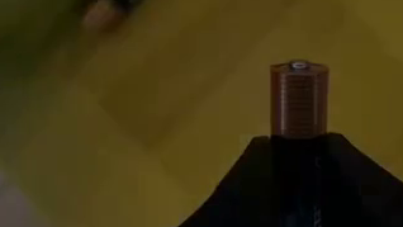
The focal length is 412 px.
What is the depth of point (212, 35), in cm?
18.2
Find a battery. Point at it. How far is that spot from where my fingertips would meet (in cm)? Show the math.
Where the fingertips would meet: at (300, 154), depth ≈ 11.0 cm
Battery: at (298, 105), depth ≈ 10.2 cm
Ahead = object depth - fingertip depth = 10.2 - 11.0 = -0.8 cm
Right of the fingertips ≈ -0.1 cm
Down from the fingertips ≈ -1.3 cm
Straight-line distance = sqrt(ahead^2 + right^2 + down^2) = sqrt((-0.8)^2 + (-0.1)^2 + (-1.3)^2) = 1.5 cm
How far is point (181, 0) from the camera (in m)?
0.182
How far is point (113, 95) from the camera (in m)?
0.188
